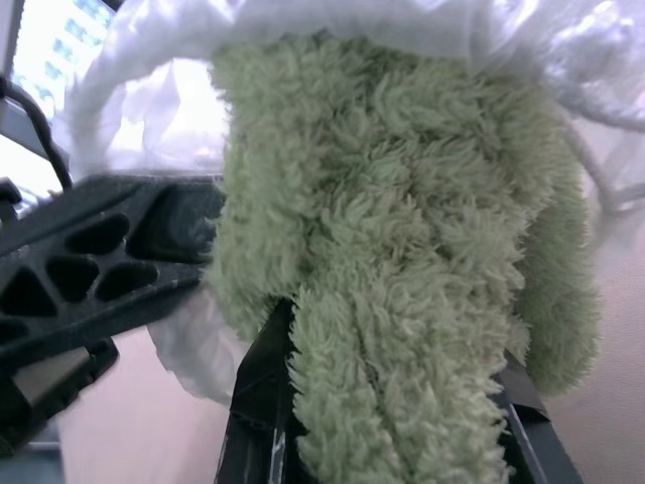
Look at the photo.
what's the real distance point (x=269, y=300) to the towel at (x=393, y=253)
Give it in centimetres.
about 2.6 centimetres

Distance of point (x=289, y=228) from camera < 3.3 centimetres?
no

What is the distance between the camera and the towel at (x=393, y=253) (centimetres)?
about 6.0 centimetres

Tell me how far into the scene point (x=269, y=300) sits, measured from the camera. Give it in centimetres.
about 7.3 centimetres

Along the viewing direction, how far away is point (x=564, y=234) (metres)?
about 0.082 metres

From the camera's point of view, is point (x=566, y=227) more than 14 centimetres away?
no

